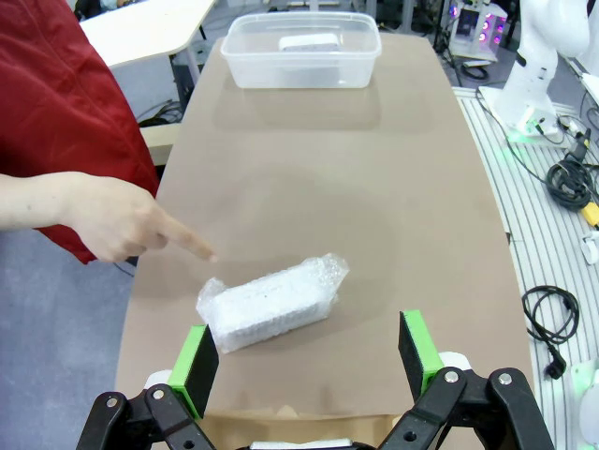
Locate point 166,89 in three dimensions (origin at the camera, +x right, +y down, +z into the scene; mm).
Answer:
(-984, -1019, 2173)

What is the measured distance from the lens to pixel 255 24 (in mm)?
710

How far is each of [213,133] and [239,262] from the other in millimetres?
286

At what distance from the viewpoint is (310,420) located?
38.0 cm

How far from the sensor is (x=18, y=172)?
0.393 metres

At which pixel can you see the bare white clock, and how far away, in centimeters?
(309, 42), 71.4 centimeters

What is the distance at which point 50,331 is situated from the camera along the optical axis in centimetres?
135.0

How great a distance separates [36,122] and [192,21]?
0.782 m

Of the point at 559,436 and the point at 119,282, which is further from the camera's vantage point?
the point at 119,282

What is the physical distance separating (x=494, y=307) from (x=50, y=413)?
182.0 cm

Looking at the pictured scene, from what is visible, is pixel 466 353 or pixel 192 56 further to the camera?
pixel 192 56

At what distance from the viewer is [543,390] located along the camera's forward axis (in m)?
0.475

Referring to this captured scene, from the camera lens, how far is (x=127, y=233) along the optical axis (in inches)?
12.89

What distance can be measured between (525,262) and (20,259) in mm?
2419

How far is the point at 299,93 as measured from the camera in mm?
687

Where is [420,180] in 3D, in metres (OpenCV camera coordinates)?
(0.203, -0.087, 0.559)

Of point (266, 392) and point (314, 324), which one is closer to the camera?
point (266, 392)

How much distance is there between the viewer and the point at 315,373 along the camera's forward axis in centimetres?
41.0

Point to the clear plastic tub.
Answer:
(301, 73)
